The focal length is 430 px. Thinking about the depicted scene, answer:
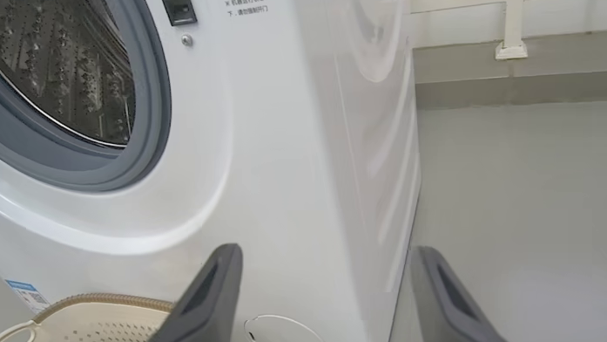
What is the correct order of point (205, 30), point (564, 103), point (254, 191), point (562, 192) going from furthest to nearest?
1. point (564, 103)
2. point (562, 192)
3. point (254, 191)
4. point (205, 30)

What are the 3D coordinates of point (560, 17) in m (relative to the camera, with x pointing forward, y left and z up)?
(1.050, -0.635, 0.379)

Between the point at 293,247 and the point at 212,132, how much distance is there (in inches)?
4.93

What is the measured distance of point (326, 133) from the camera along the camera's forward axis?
0.319 metres

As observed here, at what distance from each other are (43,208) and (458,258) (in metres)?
0.570

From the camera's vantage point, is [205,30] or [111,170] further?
[111,170]

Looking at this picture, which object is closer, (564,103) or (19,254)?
(19,254)

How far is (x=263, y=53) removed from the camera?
0.950 feet

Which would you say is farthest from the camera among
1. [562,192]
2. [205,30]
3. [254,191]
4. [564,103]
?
[564,103]

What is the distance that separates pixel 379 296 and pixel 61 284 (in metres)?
0.434

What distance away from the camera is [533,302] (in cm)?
55.5

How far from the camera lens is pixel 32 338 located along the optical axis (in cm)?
54.4

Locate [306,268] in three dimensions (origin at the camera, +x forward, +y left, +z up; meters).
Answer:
(0.403, -0.003, -0.092)

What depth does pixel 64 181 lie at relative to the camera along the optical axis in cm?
47.3

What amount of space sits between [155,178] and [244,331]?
0.213 meters

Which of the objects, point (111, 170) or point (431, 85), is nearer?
point (111, 170)

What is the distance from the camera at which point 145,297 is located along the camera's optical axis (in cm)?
53.2

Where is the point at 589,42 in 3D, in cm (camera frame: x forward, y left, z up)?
(101.4, -68.5, 30.8)

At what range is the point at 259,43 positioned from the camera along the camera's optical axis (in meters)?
0.287

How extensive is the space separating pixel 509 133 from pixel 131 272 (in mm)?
778

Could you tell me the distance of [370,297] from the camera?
446 mm

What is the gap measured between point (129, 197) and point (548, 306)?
0.529 meters

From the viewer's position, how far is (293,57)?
285 millimetres
